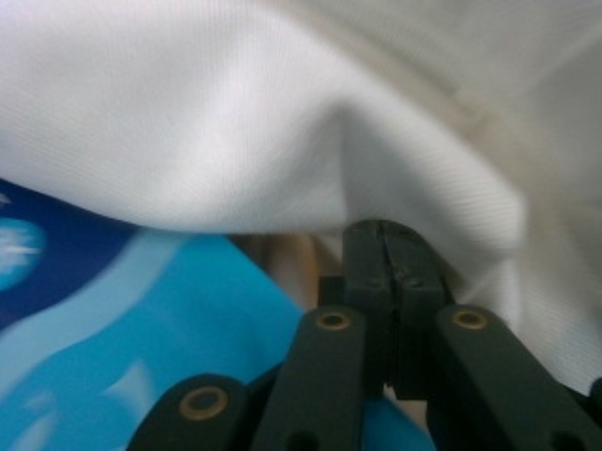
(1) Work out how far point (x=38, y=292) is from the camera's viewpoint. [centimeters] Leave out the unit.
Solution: 9.4
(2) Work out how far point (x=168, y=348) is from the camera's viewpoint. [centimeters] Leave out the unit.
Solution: 8.8
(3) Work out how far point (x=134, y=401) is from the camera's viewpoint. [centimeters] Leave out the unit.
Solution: 8.4
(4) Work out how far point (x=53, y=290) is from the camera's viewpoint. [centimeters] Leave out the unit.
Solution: 9.4
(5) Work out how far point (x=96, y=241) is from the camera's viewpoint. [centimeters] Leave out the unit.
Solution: 9.8
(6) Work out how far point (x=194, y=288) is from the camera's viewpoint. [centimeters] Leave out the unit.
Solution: 9.4
